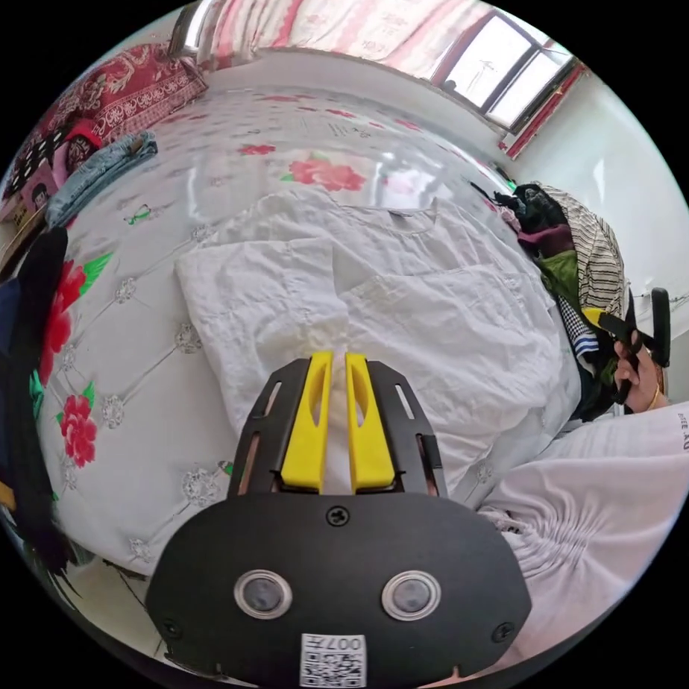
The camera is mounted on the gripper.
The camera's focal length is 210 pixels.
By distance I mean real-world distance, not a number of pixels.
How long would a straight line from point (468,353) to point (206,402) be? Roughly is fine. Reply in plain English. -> Roughly 297 mm.
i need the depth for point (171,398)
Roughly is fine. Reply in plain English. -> Depth: 172 mm.
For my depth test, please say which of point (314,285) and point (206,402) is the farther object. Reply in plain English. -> That would be point (314,285).
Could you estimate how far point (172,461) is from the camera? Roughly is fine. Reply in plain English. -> Estimated at 149 mm.
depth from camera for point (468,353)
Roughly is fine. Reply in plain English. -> Looks like 227 mm.
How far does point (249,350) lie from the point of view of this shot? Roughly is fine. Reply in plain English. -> Roughly 180 mm from the viewpoint.
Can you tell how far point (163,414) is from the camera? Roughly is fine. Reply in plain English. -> It's about 164 mm away.
